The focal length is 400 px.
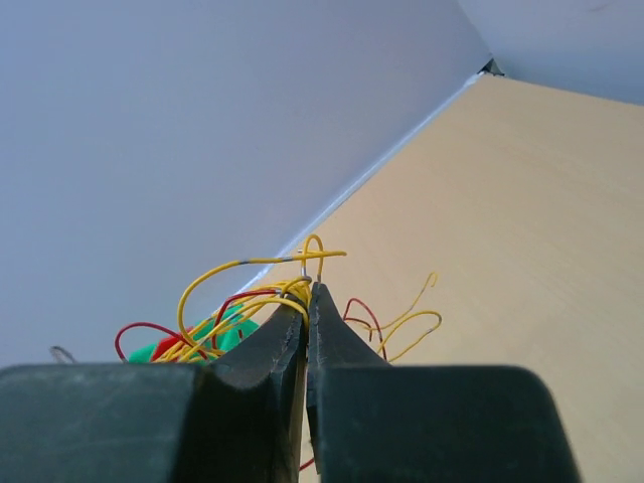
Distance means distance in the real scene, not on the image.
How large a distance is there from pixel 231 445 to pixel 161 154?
0.670 metres

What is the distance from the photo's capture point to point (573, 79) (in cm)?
48.5

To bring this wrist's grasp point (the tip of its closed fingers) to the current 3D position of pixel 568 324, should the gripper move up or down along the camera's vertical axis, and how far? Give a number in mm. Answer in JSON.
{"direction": "down", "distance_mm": 41}

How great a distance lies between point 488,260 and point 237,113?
1.464ft

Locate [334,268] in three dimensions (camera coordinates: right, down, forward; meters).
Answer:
(0.015, 0.034, 0.576)

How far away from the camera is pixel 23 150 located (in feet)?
1.955

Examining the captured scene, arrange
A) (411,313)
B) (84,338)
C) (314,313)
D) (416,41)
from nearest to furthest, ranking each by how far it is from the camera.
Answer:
(314,313) → (411,313) → (416,41) → (84,338)

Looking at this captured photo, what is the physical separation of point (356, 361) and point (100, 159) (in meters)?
0.674

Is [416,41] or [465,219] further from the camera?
[416,41]

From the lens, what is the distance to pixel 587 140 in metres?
0.390

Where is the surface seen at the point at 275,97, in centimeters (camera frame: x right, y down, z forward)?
(-7.7, -23.4, 63.0)

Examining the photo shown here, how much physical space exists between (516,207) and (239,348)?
0.385 metres

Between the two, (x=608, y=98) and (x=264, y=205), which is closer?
(x=608, y=98)

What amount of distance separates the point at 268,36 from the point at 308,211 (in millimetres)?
298

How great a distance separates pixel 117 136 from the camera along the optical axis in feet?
2.012

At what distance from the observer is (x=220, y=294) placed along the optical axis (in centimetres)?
79.8

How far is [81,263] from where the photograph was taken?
70.9 cm

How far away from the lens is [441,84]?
0.669 m

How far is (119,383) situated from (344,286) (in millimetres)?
503

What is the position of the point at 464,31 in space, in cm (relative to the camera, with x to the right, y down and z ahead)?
(22.6, -34.2, 63.3)

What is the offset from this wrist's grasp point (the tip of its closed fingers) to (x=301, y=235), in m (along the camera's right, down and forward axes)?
(-0.037, -0.035, 0.598)

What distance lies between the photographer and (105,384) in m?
0.033

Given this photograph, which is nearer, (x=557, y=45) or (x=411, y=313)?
(x=411, y=313)

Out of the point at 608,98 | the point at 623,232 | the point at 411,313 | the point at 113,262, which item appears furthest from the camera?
the point at 113,262

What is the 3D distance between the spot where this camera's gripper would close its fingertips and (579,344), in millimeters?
235

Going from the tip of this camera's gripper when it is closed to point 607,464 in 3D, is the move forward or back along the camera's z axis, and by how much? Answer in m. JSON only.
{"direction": "forward", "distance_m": 0.081}

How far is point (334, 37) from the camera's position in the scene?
1.980 ft
